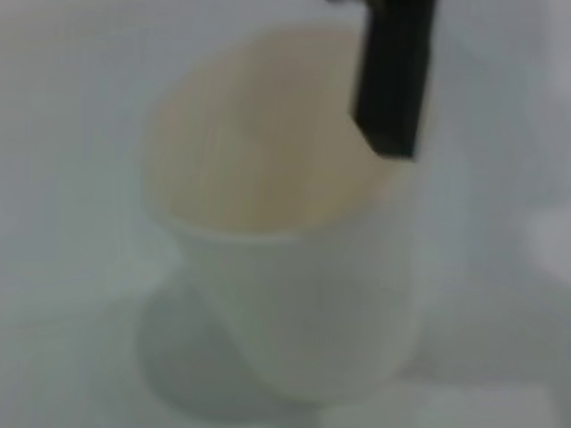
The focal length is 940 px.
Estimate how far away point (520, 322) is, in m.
0.262
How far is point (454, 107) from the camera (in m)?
0.315
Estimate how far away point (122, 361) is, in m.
0.289
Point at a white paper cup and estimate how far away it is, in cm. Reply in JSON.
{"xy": [296, 300], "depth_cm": 21.7}
